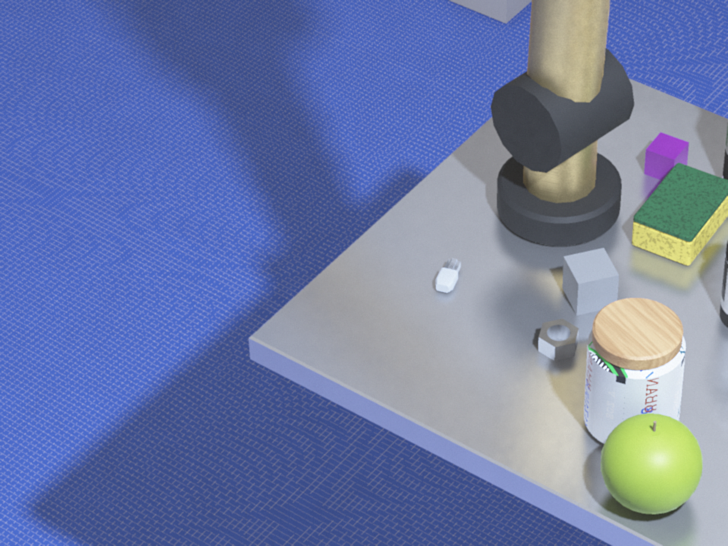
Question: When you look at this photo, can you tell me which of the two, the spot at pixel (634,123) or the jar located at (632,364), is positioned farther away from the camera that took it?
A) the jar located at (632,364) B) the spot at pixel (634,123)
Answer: B) the spot at pixel (634,123)

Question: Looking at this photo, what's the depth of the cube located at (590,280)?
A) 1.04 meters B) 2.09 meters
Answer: B) 2.09 meters

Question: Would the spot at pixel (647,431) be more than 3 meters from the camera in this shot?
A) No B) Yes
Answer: A) No

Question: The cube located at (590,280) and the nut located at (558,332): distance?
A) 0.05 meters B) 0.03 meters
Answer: A) 0.05 meters

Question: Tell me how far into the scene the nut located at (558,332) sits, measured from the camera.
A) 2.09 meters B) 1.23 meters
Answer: A) 2.09 meters

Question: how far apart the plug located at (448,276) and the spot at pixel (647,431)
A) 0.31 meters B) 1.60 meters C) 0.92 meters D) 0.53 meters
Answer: A) 0.31 meters

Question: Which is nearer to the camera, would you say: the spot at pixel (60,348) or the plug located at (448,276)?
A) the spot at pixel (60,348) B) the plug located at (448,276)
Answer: B) the plug located at (448,276)

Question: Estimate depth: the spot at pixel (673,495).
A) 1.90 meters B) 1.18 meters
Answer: A) 1.90 meters

